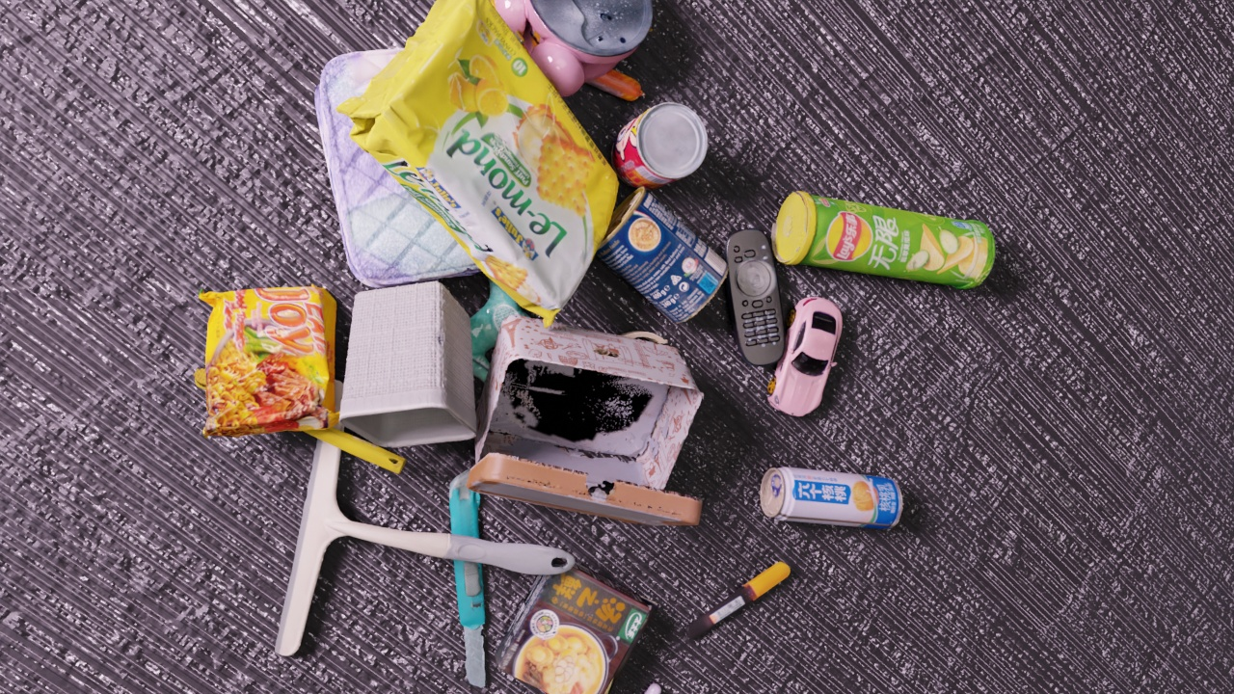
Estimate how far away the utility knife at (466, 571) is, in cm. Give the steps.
Opposite edges: (464, 470), (472, 685)
Actual span across the line of sight ≈ 19.9 cm
Apparent span = √((472 − 464)² + (685 − 470)²) = 215 px
Focal length ≈ 880 px
Distance = focal length × actual span / apparent span = 880 × 19.9 / 215 = 81.5 cm
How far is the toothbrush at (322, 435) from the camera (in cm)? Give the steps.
Opposite edges: (193, 374), (404, 467)
Actual span across the line of sight ≈ 19.4 cm
Apparent span = √((404 − 193)² + (467 − 374)²) = 231 px
Distance = focal length × actual span / apparent span = 880 × 19.4 / 231 = 73.9 cm
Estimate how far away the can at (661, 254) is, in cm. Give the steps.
Opposite edges: (614, 216), (710, 299)
Actual span across the line of sight ≈ 11.8 cm
Apparent span = √((710 − 614)² + (299 − 216)²) = 127 px
Distance = focal length × actual span / apparent span = 880 × 11.8 / 127 = 81.8 cm
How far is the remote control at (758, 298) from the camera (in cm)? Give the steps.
Opposite edges: (744, 229), (764, 366)
Actual span across the line of sight ≈ 13.6 cm
Apparent span = √((764 − 744)² + (366 − 229)²) = 138 px
Distance = focal length × actual span / apparent span = 880 × 13.6 / 138 = 86.7 cm
